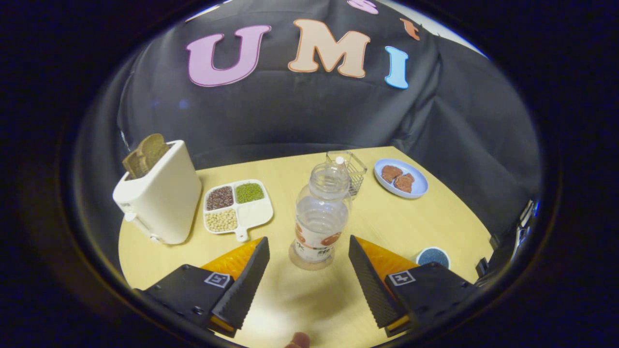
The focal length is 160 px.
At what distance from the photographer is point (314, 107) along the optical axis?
1.850 feet

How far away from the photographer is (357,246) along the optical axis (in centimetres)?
12.1

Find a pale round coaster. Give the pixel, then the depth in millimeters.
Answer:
(296, 261), 242 millimeters

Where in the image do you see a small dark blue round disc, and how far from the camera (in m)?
[433, 256], 0.171 m

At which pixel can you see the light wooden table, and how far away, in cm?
[435, 227], 32.3 cm

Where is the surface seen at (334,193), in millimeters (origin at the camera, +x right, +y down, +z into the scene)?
(19, 14, 145)

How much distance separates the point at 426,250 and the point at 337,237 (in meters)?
0.148

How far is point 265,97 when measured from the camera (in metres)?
0.472

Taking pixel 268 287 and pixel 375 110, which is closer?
pixel 268 287

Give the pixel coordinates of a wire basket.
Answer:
[355, 169]

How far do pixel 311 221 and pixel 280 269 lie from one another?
6.06 inches

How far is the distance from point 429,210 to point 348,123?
0.525 m

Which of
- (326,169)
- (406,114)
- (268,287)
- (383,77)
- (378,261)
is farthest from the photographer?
(406,114)

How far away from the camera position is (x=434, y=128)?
80.3 centimetres

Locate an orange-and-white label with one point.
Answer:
(315, 242)

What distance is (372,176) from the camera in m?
0.484

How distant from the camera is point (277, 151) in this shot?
25.06 inches

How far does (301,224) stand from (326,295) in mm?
167

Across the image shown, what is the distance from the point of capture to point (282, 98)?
0.499 metres

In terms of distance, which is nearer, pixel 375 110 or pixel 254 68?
pixel 254 68

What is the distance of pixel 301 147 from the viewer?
66.0cm

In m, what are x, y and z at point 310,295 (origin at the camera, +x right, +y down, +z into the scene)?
(-0.005, 0.213, 0.191)
